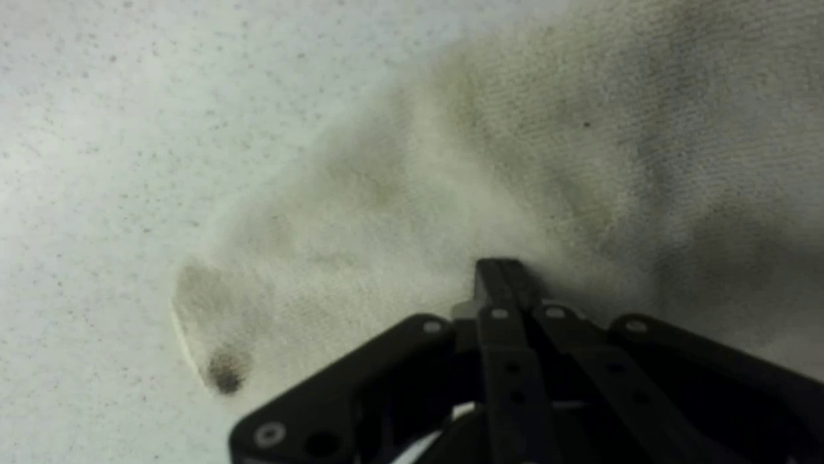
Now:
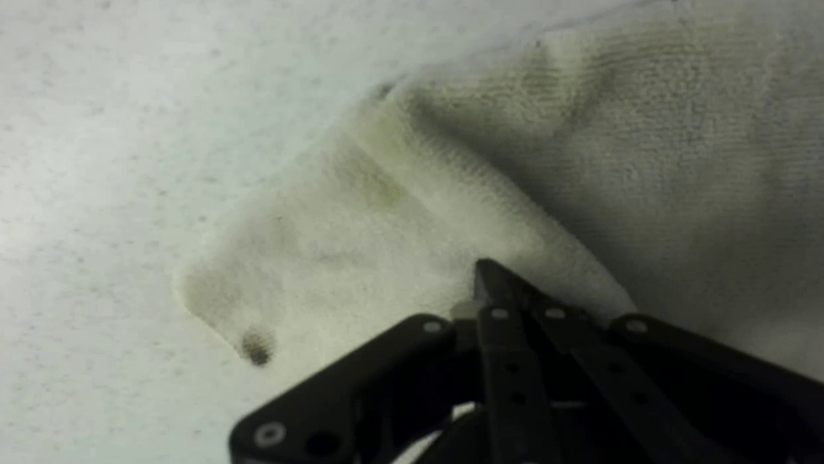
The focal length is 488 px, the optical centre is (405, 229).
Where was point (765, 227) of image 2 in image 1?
[690, 317]
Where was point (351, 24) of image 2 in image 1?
[337, 105]
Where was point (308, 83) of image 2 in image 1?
[293, 150]
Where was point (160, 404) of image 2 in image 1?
[122, 427]
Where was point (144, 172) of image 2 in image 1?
[133, 211]
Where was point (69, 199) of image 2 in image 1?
[58, 228]
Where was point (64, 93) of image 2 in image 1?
[66, 134]
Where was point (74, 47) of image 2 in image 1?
[80, 94]
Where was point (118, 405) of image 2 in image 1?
[81, 425]
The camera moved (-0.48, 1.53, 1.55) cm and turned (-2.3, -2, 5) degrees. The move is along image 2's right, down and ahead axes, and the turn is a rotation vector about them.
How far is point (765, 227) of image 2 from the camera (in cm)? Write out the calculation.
Same point in image 1: (690, 317)
Lens distortion: small
Corrected for the turn = (690, 317) rotated by (2.3, 2, -5) degrees = (718, 272)
Shift in x = 718 - 765 = -47 px
Pixels from centre = 718 - 405 = 313 px
Depth = (focal length × move right - pixels from centre × move ahead) / shift = (488 × (-0.48) - 313 × 1.55) / (-47) = (-234.24 - 485.15) / (-47) = -719.39 / (-47) = 15.3 cm
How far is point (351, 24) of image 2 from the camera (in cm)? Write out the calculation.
Same point in image 1: (337, 105)
Lens distortion: small
Corrected for the turn = (337, 105) rotated by (2.3, 2, -5) degrees = (342, 90)
Shift in y = 90 - 24 = 66 px
Pixels from centre = 90 - 229 = -139 px
Depth = (focal length × move down - pixels from centre × move ahead) / shift = (488 × 1.53 - (-139) × 1.55) / 66 = (746.64 - (-215.45)) / 66 = 962.09 / 66 = 14.6 cm
